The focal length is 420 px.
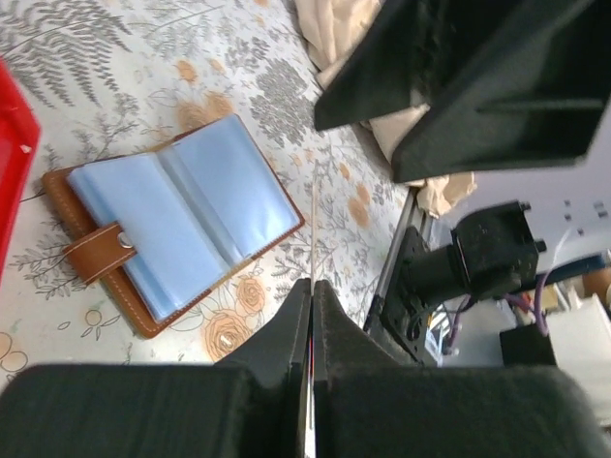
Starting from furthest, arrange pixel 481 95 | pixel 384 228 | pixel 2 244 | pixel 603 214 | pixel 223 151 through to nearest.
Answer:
pixel 384 228 → pixel 603 214 → pixel 223 151 → pixel 2 244 → pixel 481 95

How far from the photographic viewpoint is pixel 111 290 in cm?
22.4

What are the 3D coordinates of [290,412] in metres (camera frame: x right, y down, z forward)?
(-0.002, 0.022, 0.049)

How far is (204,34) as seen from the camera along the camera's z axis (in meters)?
0.400

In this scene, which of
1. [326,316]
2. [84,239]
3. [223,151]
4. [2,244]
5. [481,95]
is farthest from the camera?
[223,151]

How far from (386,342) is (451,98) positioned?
32.8 cm

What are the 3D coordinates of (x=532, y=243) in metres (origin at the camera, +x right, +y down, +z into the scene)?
(0.221, 0.014, 0.396)

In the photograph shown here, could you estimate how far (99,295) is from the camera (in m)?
0.223

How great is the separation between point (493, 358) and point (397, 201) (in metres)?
0.290

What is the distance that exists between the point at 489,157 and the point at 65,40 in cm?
27.4

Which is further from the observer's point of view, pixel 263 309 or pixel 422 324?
pixel 422 324

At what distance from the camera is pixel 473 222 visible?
0.432m

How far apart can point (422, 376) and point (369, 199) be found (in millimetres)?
504

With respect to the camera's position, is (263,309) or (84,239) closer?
(84,239)

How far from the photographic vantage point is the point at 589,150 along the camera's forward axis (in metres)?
0.150

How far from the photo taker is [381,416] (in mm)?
30

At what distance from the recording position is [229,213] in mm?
293

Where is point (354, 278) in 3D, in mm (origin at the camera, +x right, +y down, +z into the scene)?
(51, 51, 425)

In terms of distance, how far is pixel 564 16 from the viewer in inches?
4.80

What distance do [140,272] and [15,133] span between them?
88mm

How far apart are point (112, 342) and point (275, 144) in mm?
253

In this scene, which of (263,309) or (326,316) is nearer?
(326,316)

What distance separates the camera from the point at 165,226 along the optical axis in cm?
25.3
